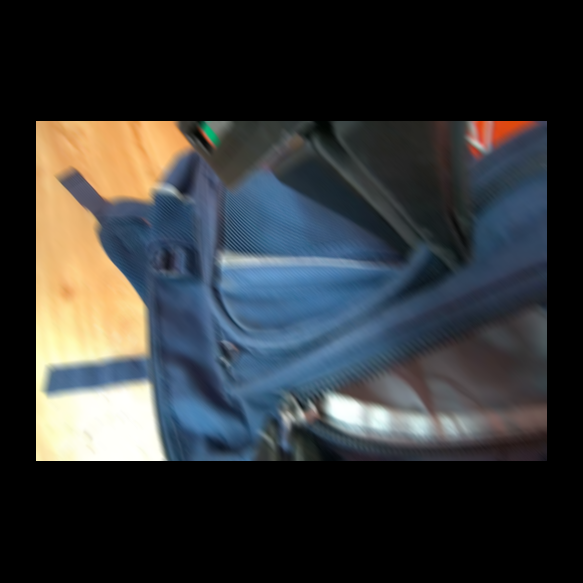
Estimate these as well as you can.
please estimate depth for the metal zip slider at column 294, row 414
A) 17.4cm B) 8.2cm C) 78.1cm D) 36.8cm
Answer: B) 8.2cm
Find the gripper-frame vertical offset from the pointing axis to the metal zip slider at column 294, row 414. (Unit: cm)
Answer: up 1.5cm
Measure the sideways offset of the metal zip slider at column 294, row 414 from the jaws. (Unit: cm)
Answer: right 0.4cm
